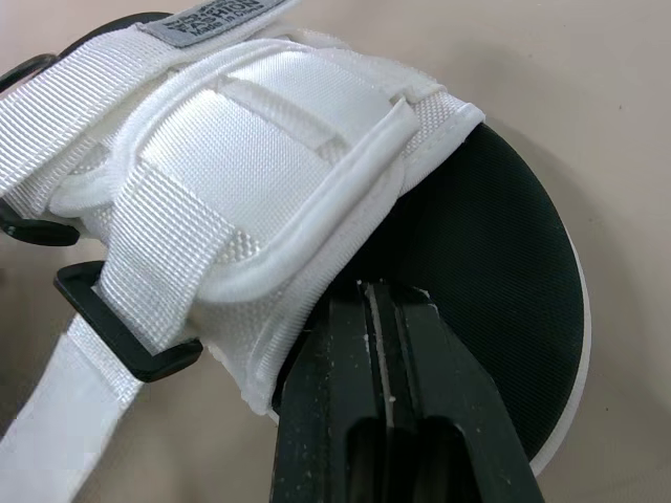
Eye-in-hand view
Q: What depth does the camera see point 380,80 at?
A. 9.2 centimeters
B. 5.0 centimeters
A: A
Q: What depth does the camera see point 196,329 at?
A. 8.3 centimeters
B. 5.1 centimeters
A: A
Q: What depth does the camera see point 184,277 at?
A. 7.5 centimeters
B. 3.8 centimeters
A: A
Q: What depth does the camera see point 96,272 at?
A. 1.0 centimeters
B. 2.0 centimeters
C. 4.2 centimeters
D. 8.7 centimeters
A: D
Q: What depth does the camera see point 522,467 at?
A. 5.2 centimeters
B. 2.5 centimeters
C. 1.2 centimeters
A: A
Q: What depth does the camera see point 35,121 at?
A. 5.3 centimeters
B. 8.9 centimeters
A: B
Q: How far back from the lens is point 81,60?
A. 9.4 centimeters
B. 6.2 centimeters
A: A
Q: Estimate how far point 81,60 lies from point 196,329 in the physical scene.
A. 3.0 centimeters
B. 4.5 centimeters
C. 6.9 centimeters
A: C
